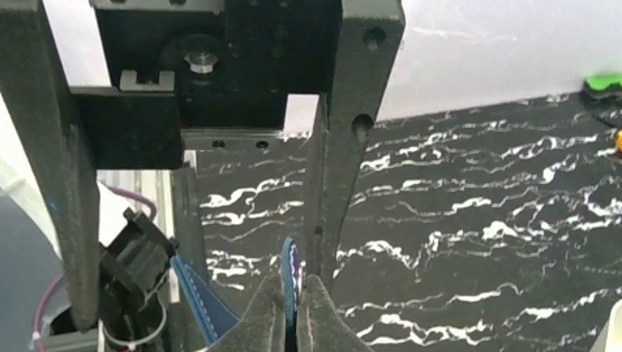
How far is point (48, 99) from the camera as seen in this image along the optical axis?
0.620ft

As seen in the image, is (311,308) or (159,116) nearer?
(311,308)

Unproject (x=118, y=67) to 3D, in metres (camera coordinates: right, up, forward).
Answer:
(-0.076, 0.042, 0.222)

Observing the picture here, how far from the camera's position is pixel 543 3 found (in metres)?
0.822

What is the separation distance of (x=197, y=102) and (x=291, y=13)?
0.064 meters

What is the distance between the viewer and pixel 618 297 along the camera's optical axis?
617 mm

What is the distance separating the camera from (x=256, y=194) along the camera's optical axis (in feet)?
2.493

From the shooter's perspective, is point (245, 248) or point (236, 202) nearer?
point (245, 248)

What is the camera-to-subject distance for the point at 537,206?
28.77 inches

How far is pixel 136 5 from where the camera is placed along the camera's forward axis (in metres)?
0.196

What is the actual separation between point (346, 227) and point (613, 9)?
52.8 cm

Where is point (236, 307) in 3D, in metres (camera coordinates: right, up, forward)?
(-0.083, -0.146, 0.619)

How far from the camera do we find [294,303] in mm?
118

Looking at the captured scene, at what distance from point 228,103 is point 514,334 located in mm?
465

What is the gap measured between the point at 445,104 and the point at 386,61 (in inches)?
28.78

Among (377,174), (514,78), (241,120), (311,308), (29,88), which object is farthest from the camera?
(514,78)

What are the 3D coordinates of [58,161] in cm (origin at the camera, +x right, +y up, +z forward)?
(-8.8, 0.5, 19.5)

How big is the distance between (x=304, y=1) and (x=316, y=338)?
0.132 m

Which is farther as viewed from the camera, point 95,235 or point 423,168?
point 423,168

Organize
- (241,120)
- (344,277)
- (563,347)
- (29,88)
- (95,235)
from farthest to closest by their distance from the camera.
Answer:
(344,277), (563,347), (241,120), (95,235), (29,88)

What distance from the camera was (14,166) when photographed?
44.1 centimetres

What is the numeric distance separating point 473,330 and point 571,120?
43.8 centimetres

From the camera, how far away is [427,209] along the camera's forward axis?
72.9 cm
